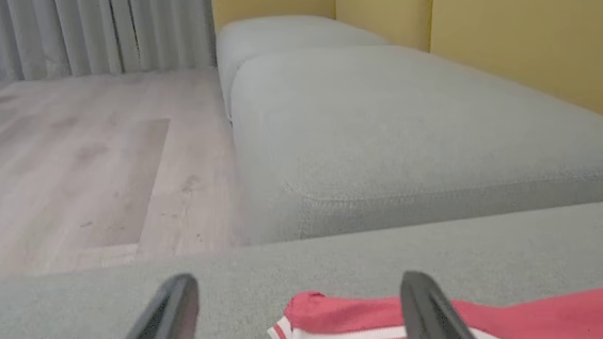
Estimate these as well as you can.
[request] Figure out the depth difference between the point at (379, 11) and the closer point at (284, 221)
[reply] 56.0 in
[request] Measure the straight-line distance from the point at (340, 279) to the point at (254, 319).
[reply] 2.7 in
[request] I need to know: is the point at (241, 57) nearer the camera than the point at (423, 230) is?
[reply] no
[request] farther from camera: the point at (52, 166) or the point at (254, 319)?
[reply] the point at (52, 166)
